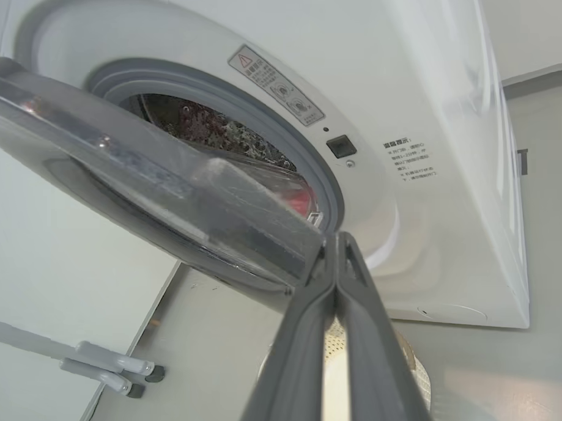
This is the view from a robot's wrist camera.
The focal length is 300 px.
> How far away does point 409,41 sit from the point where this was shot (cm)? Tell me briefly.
The z-distance from the camera to point 409,41 is 15.2 cm.
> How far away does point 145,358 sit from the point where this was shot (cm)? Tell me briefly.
The z-distance from the camera to point 145,358 is 93.1 cm.
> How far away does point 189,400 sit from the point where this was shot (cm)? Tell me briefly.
The z-distance from the camera to point 189,400 is 73.0 cm.
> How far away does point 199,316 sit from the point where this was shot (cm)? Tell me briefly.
The z-distance from the camera to point 199,316 is 91.2 cm.
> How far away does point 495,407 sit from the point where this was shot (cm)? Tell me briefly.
The z-distance from the camera to point 495,407 is 38.6 cm.
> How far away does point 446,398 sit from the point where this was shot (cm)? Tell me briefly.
The z-distance from the camera to point 446,398 is 42.9 cm.
